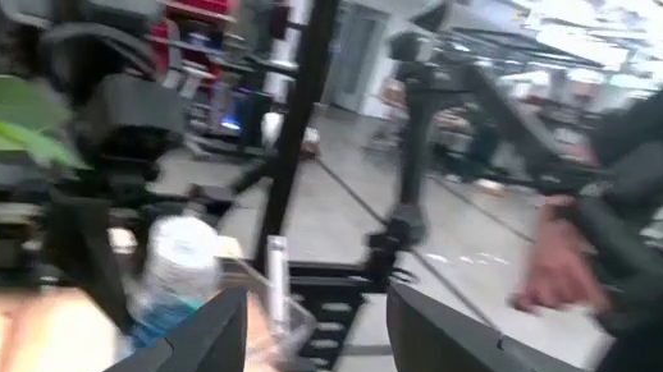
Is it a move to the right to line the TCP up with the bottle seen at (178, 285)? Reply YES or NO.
NO
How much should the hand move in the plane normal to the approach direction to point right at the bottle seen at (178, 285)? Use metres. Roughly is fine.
The gripper should go 0.06 metres left and 0.04 metres down.
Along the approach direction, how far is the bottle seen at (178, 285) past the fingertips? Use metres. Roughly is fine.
0.09 metres along the approach axis.
